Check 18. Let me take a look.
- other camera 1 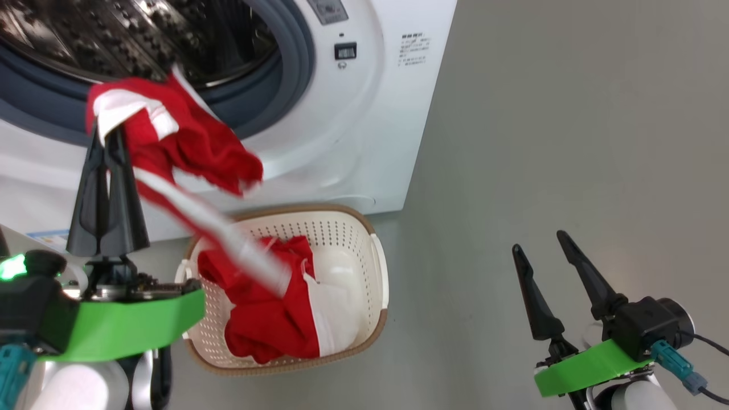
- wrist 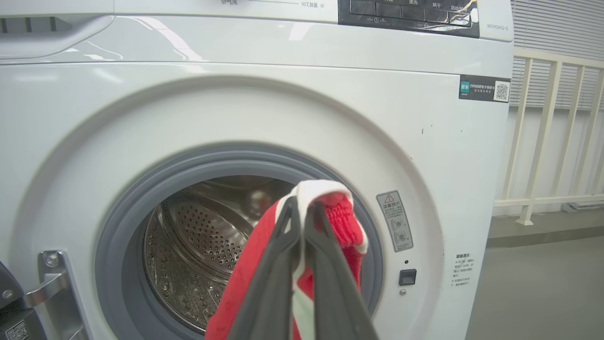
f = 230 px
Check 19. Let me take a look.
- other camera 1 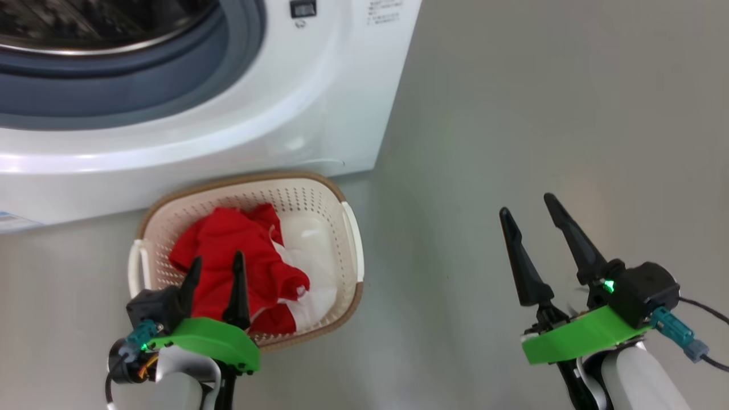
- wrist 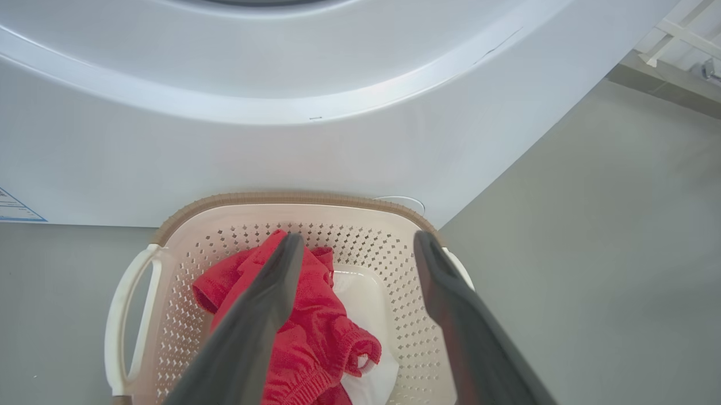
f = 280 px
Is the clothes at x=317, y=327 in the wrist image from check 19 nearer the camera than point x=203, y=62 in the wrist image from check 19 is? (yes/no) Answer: No
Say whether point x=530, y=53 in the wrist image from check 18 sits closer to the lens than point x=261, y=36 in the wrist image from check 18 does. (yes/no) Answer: No
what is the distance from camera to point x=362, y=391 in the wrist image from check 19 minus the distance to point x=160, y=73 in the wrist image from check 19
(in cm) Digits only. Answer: 10.9
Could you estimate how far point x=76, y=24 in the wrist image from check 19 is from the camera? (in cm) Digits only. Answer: 15.8
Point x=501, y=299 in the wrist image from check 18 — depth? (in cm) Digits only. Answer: 83.4
